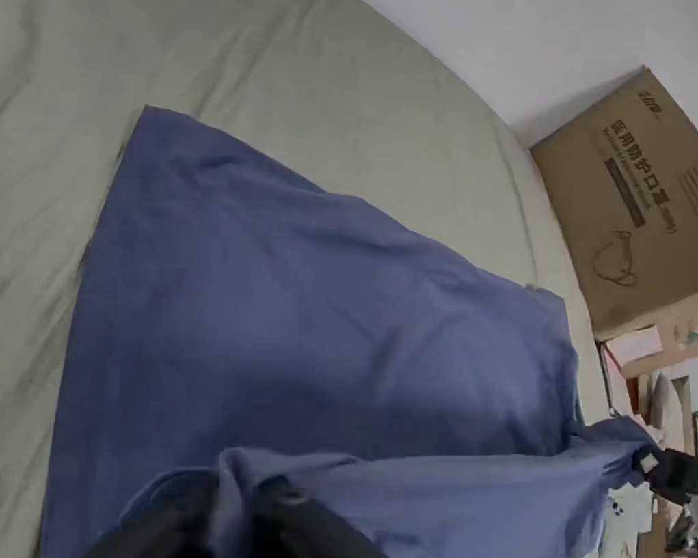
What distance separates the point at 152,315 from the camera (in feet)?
0.544

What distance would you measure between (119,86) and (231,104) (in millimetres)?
88

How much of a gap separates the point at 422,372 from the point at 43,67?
1.122 ft

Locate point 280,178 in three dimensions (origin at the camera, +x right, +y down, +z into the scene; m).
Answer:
(-0.046, -0.072, 0.269)

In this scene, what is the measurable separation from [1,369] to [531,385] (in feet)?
1.549

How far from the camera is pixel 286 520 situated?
0.075 m

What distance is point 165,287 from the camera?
6.94 inches

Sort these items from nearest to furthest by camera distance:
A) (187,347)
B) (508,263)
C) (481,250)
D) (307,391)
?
(187,347)
(307,391)
(481,250)
(508,263)

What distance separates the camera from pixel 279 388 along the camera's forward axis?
0.645ft

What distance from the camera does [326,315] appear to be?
242 millimetres

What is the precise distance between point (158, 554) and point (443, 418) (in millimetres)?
254

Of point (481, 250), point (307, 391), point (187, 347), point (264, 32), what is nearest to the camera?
point (187, 347)

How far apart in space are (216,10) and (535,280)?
21.93 inches

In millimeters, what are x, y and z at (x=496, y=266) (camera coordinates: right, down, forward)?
(187, -18, 479)

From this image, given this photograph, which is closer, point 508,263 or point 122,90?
point 122,90

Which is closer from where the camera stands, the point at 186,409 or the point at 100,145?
the point at 186,409

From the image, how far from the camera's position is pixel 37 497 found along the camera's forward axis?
0.099 metres

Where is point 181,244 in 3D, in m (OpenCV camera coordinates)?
(-0.088, -0.019, 0.193)

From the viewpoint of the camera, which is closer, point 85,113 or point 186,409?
point 186,409

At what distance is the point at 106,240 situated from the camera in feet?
0.539

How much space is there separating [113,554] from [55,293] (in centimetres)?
13.1

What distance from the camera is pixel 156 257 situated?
7.06 inches

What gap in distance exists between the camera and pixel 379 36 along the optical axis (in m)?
0.629
